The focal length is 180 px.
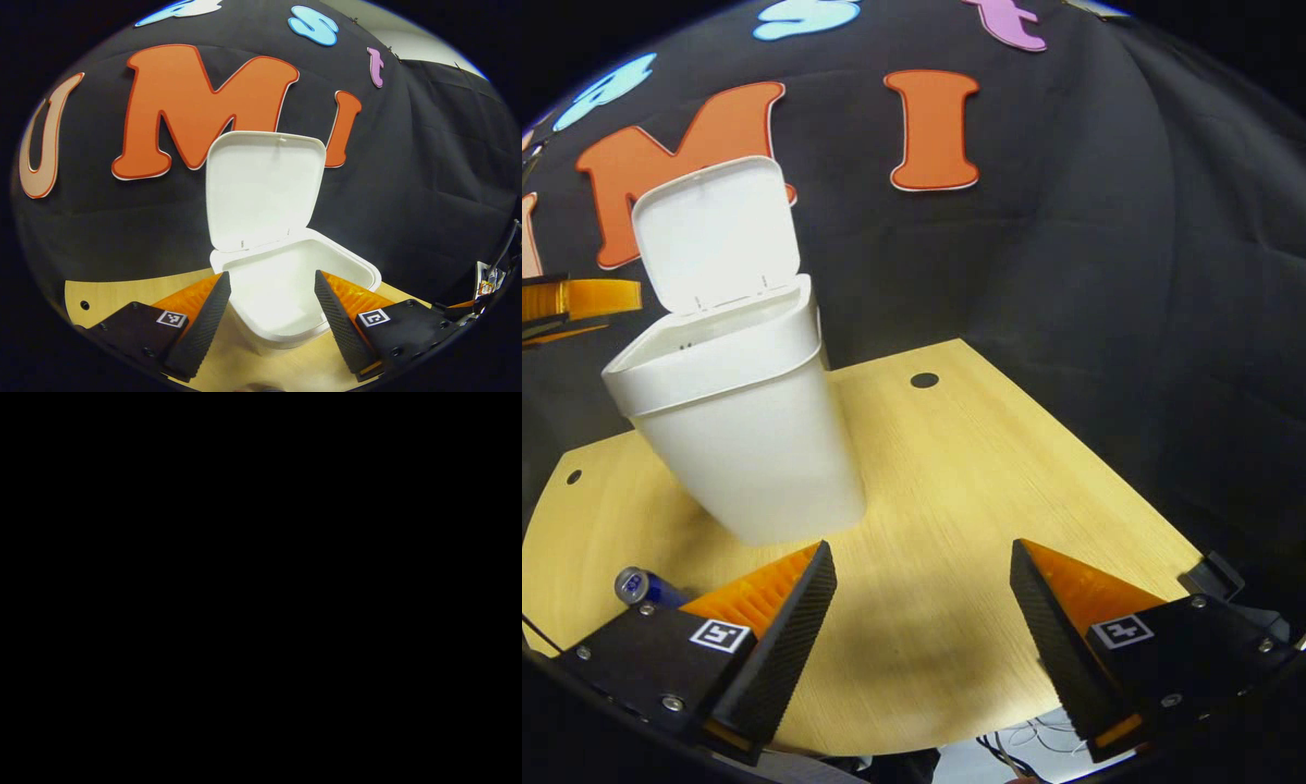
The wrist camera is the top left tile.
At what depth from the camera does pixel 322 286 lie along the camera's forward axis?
0.111m

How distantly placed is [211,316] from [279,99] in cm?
42.9

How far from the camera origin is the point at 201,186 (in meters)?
0.406

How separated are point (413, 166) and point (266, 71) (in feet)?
1.669

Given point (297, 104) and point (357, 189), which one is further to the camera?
point (357, 189)

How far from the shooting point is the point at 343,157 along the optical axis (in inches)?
18.53

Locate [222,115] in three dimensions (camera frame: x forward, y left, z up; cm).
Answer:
(31.5, 8.0, 18.6)

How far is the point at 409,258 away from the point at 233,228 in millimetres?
832

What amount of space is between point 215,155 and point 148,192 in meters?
0.235

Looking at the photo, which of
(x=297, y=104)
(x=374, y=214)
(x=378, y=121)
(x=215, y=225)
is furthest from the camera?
(x=374, y=214)

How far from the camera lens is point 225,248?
27.6 cm

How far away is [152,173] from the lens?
1.020 ft

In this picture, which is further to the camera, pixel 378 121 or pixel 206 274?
pixel 206 274

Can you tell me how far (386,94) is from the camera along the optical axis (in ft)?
1.238

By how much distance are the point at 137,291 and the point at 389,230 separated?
97.3cm

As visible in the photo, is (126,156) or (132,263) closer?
(126,156)

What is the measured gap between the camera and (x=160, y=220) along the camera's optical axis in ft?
1.239

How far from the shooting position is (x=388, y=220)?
1.736 ft

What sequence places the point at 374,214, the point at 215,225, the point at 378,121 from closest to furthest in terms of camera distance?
1. the point at 215,225
2. the point at 378,121
3. the point at 374,214

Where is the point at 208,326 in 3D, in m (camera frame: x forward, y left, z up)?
(0.073, 0.034, -0.089)

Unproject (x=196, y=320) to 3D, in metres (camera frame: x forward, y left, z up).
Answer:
(0.069, 0.037, -0.078)

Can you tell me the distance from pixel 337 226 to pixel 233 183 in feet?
1.559

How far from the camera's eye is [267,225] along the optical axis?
0.313m
